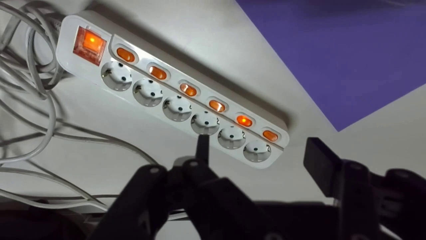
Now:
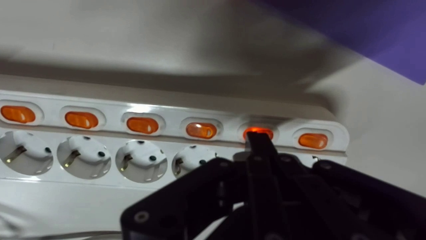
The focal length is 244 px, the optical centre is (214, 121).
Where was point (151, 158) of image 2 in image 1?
[179, 108]
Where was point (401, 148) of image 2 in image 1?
hidden
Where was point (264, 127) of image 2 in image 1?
[249, 118]
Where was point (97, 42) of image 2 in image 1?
[181, 33]
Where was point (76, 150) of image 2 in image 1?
[140, 86]
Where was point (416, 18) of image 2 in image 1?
[347, 96]
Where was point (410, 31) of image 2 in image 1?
[343, 101]
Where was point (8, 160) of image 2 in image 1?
[102, 75]
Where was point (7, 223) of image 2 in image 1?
[61, 109]
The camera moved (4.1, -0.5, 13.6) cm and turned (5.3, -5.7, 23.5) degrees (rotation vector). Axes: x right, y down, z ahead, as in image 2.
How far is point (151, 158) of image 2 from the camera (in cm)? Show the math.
Match in image 1: (179, 108)
Lens distortion: small
Corrected for the turn = (179, 108) rotated by (-5.3, 5.7, -23.5) degrees = (205, 140)
Shift in x = 205 - 151 = 54 px
Pixels from centre = 205 - 214 = -9 px
Depth = (focal length · move right - pixels from centre · move ahead) / shift = (244 · 4.1 - (-9) · 13.6) / 54 = (1000.4 - (-122.4)) / 54 = 1122.8 / 54 = 20.8 cm
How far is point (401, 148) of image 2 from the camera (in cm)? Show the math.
Match in image 1: hidden, so can't triangulate
Depth ≈ 23.5 cm
